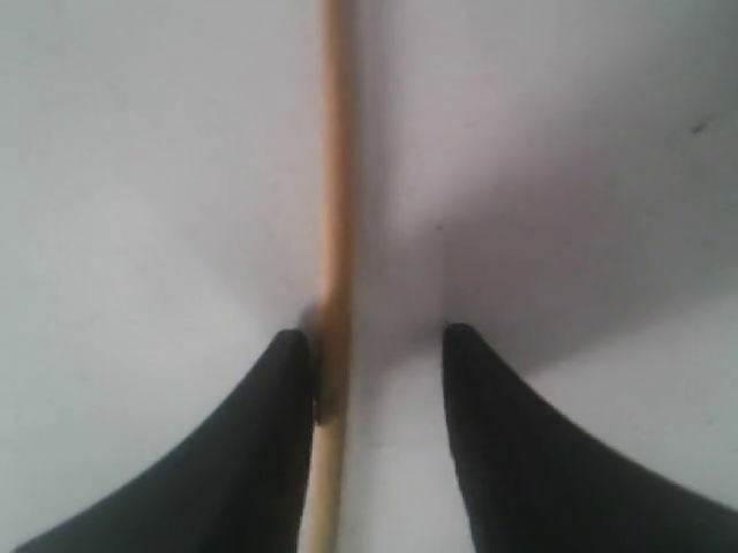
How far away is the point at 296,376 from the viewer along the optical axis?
11.0 centimetres

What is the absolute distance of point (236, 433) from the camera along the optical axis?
0.282 feet

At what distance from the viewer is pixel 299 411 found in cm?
10.7

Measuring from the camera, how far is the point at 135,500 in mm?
68
